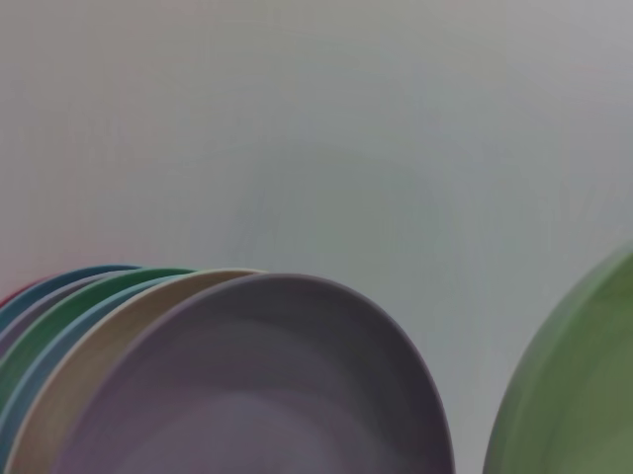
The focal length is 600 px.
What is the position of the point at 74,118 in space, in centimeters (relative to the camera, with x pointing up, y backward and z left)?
(8.2, -41.2, 16.0)

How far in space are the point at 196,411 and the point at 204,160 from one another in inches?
9.34

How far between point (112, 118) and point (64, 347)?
21.3 centimetres

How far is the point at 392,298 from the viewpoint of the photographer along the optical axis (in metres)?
0.463

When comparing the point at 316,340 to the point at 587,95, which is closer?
the point at 316,340

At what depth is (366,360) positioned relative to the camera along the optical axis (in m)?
0.277

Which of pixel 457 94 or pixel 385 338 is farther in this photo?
pixel 457 94

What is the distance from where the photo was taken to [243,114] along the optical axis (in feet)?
1.455

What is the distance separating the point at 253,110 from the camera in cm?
44.5

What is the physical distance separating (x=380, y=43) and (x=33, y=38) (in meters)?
0.250

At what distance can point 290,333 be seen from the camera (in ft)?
0.839

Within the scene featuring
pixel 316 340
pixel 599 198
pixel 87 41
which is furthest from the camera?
pixel 599 198

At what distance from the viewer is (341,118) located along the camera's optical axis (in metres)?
0.464

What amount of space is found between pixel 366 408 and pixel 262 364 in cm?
6.1

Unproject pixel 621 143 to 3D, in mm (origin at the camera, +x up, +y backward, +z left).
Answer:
(84, -532, -272)

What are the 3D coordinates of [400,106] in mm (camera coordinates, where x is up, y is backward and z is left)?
(106, -479, -71)

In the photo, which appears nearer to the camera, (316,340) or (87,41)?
(316,340)

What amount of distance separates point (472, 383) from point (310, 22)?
1.004ft

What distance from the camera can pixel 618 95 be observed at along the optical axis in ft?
1.762

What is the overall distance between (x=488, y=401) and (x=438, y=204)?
16.0 centimetres

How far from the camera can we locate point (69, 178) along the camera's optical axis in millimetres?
411

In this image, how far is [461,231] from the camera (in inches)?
19.00

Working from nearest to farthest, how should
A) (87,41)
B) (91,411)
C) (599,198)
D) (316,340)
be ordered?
1. (91,411)
2. (316,340)
3. (87,41)
4. (599,198)
